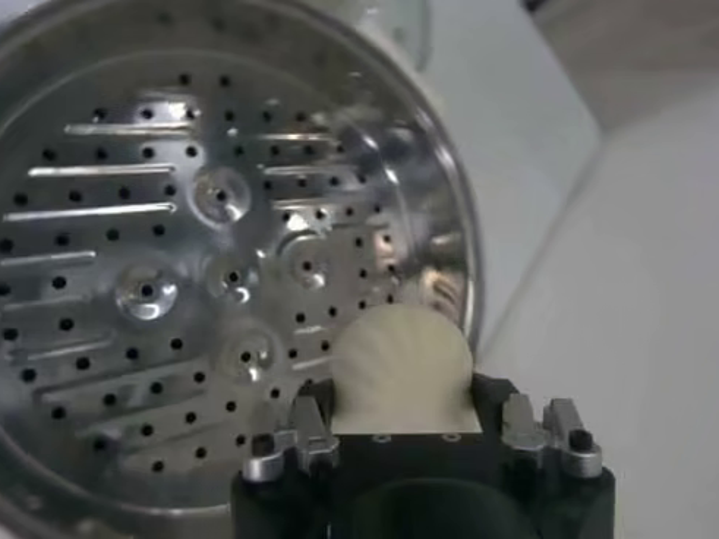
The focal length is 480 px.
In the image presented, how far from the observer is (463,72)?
2.001ft

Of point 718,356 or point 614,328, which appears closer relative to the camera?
point 718,356

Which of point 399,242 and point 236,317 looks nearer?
point 236,317

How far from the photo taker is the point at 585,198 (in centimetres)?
68.1

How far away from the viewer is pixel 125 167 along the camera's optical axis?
287 mm

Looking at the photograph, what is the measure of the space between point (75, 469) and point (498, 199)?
0.531 meters

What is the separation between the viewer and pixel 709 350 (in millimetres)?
411

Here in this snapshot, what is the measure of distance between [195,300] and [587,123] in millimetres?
665

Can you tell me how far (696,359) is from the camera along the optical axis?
0.414 metres

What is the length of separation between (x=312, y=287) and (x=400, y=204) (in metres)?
0.091

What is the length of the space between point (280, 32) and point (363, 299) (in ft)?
0.586

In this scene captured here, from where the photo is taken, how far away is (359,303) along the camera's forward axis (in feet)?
1.145

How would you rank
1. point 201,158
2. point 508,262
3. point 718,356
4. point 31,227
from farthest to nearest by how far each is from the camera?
point 508,262
point 718,356
point 201,158
point 31,227

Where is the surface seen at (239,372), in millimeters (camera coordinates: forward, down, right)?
(309, 66, -76)

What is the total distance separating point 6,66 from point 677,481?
49.7cm

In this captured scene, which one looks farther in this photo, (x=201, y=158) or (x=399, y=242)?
(x=399, y=242)

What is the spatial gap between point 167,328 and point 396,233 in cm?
16.9

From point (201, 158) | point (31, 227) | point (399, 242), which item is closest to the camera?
point (31, 227)

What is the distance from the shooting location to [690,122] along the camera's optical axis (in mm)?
631

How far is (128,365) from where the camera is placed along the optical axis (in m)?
0.282

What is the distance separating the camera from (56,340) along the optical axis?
0.869 feet

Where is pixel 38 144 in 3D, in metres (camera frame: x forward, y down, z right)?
(0.265, -0.067, -0.171)

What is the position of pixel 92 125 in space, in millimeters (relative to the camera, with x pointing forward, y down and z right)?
(280, -81, -150)
